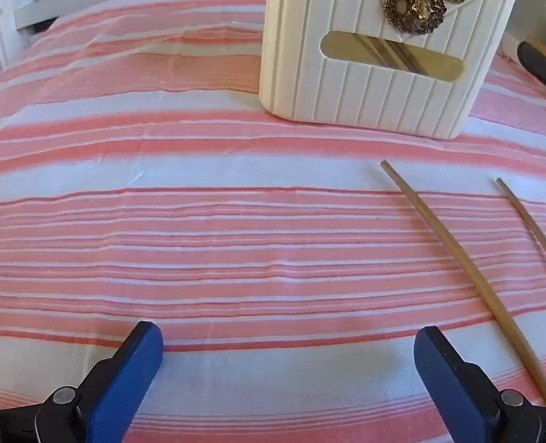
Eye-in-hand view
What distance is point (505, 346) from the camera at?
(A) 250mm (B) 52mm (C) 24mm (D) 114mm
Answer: (D)
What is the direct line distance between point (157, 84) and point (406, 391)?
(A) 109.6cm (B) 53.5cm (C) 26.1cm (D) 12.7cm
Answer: (C)
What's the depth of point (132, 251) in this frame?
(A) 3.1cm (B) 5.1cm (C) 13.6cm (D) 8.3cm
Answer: (C)
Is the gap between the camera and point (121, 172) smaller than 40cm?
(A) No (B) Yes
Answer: (B)
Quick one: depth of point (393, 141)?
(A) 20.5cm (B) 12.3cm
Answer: (A)
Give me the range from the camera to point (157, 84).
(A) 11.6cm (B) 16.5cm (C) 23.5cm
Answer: (C)
